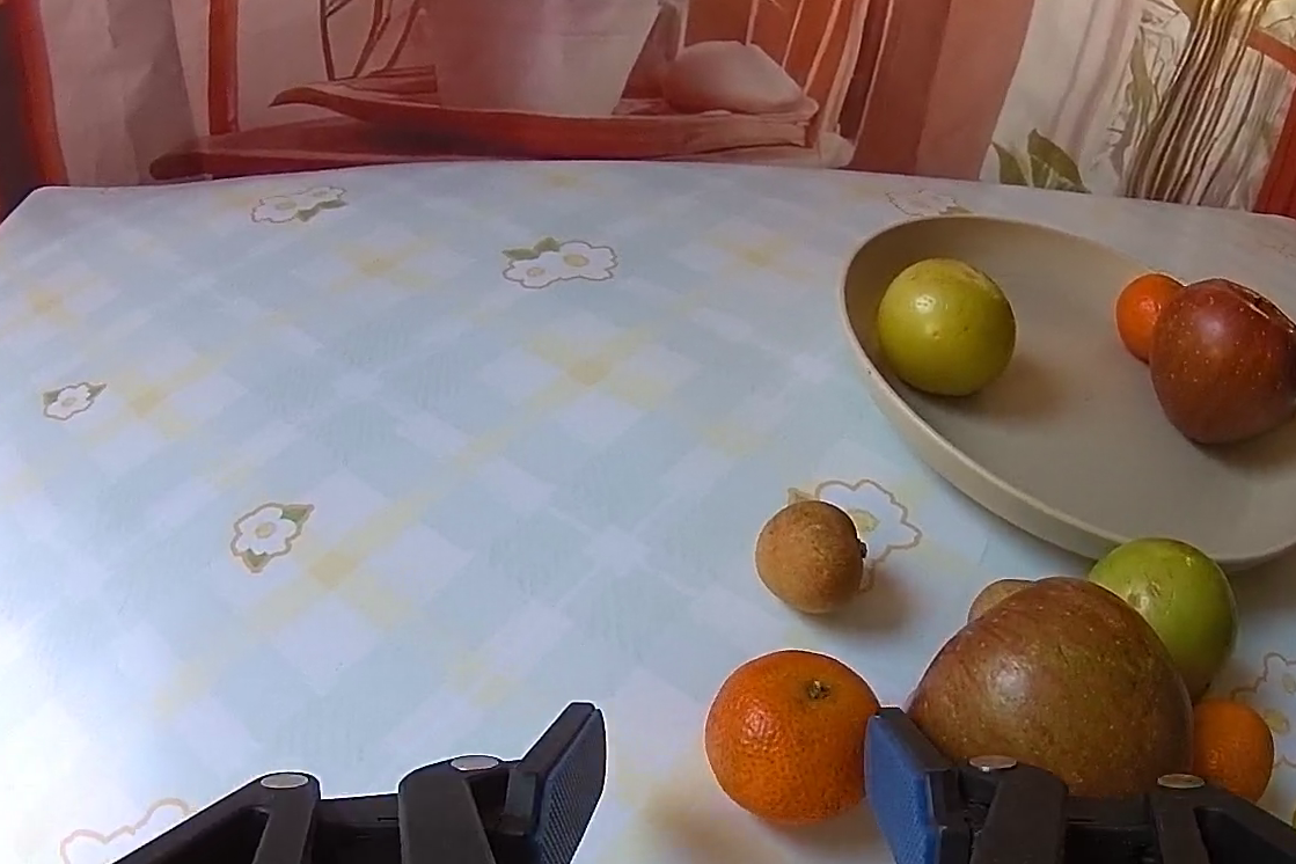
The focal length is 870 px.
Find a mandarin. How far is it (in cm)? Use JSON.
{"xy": [791, 736], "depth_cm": 16.5}
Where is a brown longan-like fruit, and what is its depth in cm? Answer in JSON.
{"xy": [808, 556], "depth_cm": 20.9}
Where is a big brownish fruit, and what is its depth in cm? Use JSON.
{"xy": [1055, 693], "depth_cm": 14.2}
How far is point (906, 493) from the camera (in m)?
0.261
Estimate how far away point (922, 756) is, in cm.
12.2
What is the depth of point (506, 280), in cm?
31.3
